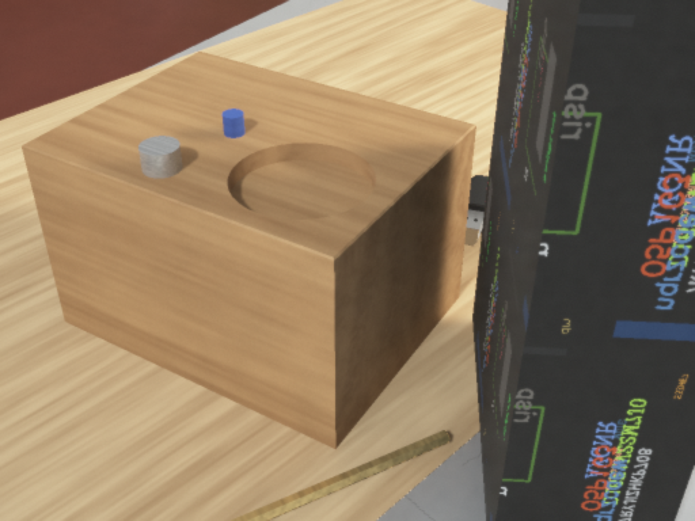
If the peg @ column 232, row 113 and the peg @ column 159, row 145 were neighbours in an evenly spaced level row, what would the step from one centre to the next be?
Approx. 2.6 cm.
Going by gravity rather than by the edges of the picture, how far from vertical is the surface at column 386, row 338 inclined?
Approx. 0°.
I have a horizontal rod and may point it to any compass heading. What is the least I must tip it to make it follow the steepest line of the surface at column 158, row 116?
Approx. 0°.
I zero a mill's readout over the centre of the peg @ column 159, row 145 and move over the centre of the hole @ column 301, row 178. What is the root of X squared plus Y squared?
Approx. 3.7 cm.
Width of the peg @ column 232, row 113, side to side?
Approx. 0.6 cm.
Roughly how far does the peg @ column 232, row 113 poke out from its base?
Approx. 0.6 cm.
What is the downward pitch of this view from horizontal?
Approx. 36°.
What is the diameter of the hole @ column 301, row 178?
Approx. 3.8 cm.
